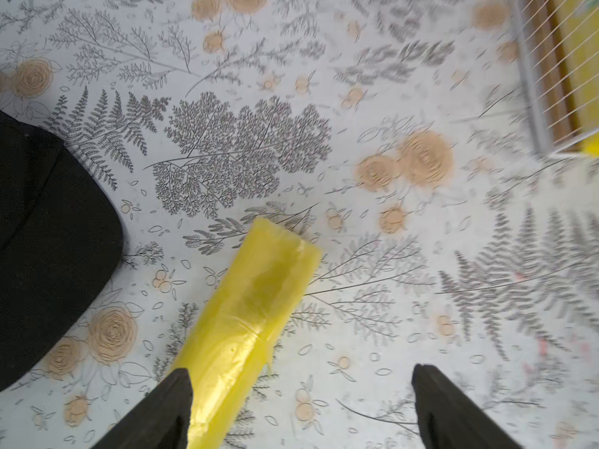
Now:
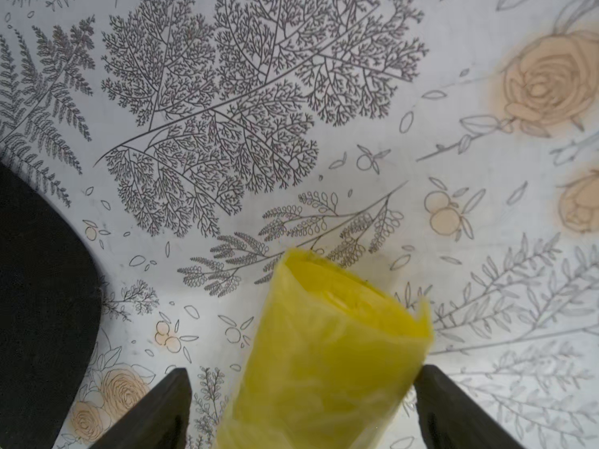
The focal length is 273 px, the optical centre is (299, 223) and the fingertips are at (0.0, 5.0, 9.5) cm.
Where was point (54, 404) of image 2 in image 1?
[59, 315]
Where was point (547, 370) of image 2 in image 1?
[376, 299]
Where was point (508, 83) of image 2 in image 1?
[361, 169]
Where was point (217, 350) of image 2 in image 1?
[197, 290]
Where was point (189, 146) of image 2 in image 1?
[210, 169]
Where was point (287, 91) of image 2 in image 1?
[268, 153]
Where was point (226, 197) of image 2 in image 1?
[225, 198]
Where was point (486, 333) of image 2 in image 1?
[350, 279]
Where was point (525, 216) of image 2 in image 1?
[367, 224]
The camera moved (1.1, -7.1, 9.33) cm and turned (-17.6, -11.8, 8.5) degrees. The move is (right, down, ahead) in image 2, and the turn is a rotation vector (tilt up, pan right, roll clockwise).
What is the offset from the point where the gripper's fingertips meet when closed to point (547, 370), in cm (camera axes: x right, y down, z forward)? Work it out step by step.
Same point in image 1: (376, 299)
Lens distortion: small
With the camera's turn undone = (376, 299) rotated by (17.6, 11.8, -8.5) degrees = (443, 199)
Parallax in y = 199 - 370 = -171 px
Pixels from centre = 199 - 223 = -24 px
Depth = (focal length * move down - pixels from centre * move ahead) / parallax = (273 * (-7.1) - (-24) * 9.33) / (-171) = (-1938.3 - (-223.92)) / (-171) = -1714.38 / (-171) = 10.0 cm
Right of the camera ≈ 9.1 cm
Down from the camera ≈ 5.0 cm
Offset = (right, down, depth) - fingertips = (9.1, 5.0, 10.0) - (0.0, 5.0, 9.5) = (9.1, 0.0, 0.5) cm
Would closing now pinch that exact spot? no
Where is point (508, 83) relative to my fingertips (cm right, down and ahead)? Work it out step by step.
Same point in image 1: (361, 169)
Lens distortion: small
With the camera's turn undone = (361, 169) rotated by (17.6, 11.8, -8.5) degrees = (419, 49)
Parallax in x = 419 - 508 = -89 px
Pixels from centre = 419 - 299 = 120 px
Depth = (focal length * move right - pixels from centre * move ahead) / parallax = (273 * 1.1 - 120 * 9.33) / (-89) = (300.3 - 1119.6) / (-89) = -819.3 / (-89) = 9.2 cm
Right of the camera ≈ 7.1 cm
Down from the camera ≈ -4.4 cm
Offset = (right, down, depth) - fingertips = (7.1, -4.4, 9.2) - (0.0, 5.0, 9.5) = (7.1, -9.4, -0.3) cm
Would closing now pinch that exact spot? no
